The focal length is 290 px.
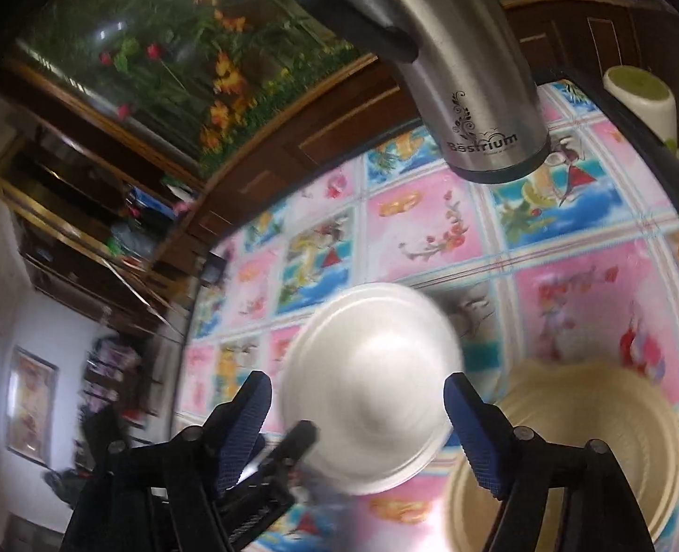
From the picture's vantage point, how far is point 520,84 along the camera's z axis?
0.16 metres

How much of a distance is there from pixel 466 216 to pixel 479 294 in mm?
83

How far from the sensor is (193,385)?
0.46 meters

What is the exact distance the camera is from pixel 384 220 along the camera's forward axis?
12.60 inches

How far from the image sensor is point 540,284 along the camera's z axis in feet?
0.59

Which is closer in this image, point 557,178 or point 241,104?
point 557,178

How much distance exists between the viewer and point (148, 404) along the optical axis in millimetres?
2576

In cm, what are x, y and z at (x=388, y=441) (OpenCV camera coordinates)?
(3.7, 12.7, 19.3)

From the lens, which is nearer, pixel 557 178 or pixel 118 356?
pixel 557 178

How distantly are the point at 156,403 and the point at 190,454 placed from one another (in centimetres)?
355.1

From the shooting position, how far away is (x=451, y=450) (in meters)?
0.17

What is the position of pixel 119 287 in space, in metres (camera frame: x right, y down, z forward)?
(-2.969, 0.088, 3.055)

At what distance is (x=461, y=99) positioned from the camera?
189 mm

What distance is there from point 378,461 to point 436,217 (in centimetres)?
22.7

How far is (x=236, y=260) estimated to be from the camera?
0.54m

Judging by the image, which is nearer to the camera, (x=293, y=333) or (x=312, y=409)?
(x=312, y=409)

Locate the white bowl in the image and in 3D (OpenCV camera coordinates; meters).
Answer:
(372, 389), at (0.028, 0.096, 0.231)

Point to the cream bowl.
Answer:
(629, 421)

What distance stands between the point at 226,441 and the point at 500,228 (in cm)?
24.8
